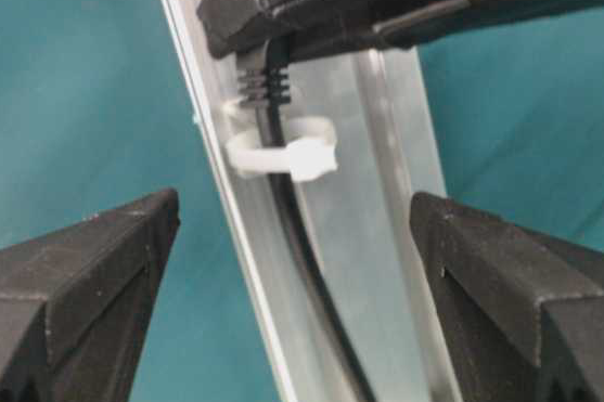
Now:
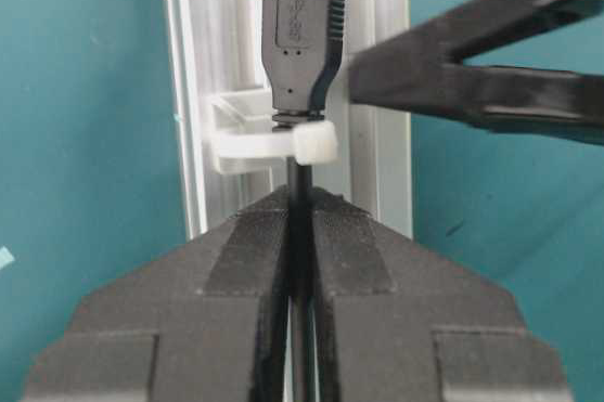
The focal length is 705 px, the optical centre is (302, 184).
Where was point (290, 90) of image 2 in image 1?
moved
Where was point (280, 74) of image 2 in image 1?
moved
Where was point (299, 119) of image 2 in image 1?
moved
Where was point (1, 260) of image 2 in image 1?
out of view
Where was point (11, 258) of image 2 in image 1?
out of view
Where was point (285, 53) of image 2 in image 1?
moved
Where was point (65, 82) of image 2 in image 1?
out of view
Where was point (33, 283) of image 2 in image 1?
out of view
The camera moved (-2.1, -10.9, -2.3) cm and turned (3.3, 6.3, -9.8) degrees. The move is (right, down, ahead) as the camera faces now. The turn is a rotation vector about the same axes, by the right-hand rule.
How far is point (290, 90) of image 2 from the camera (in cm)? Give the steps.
Match in image 1: it moved, so can't triangulate
Estimated depth ≈ 14.8 cm
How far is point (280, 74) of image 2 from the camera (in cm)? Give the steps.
Match in image 1: it moved, so can't triangulate
Estimated depth ≈ 14.6 cm
